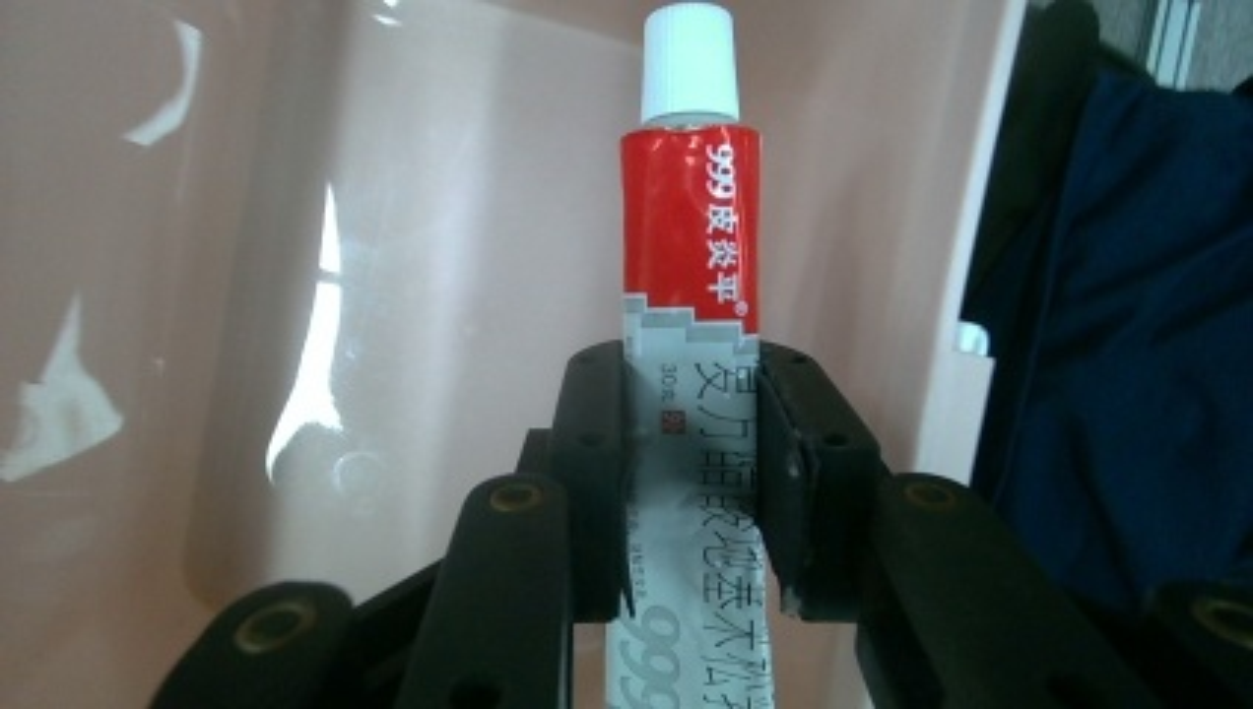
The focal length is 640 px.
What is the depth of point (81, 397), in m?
0.182
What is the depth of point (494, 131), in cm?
20.3
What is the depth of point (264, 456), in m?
0.196
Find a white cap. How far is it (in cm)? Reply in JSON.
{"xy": [690, 36], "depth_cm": 9.7}
